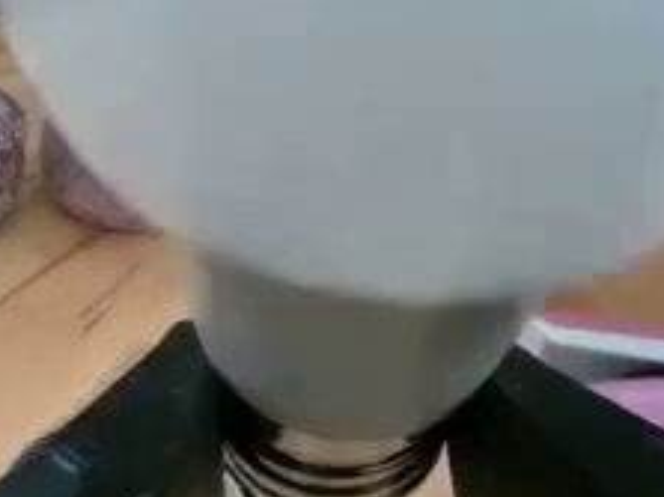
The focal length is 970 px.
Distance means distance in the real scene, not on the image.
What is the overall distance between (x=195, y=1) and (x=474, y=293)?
2.9 cm

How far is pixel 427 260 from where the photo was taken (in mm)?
67

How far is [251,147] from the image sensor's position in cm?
6.3

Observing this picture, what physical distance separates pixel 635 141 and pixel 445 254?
1.4cm

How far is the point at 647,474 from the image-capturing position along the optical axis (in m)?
0.073

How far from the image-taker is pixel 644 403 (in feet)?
0.974

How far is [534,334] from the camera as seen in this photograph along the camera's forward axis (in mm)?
316

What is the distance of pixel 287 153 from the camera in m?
0.063

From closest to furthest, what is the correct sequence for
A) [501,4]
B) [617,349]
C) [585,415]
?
[501,4] → [585,415] → [617,349]

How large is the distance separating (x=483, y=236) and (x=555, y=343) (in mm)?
256

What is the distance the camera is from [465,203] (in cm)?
6.4

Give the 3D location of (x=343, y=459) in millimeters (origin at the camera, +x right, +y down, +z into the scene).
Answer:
(1, 21, 97)

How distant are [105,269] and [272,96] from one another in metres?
0.270

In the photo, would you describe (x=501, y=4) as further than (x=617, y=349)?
No

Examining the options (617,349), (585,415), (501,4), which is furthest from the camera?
(617,349)

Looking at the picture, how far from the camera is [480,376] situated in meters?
0.090

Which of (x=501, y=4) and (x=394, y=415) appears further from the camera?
(x=394, y=415)

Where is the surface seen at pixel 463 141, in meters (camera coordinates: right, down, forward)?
(0.008, -0.007, 0.061)

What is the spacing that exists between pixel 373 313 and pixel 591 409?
22 millimetres

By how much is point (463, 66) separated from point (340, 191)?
0.038ft

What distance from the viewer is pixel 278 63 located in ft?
0.195

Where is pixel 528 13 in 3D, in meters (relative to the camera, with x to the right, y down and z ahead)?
(0.011, -0.014, 0.057)
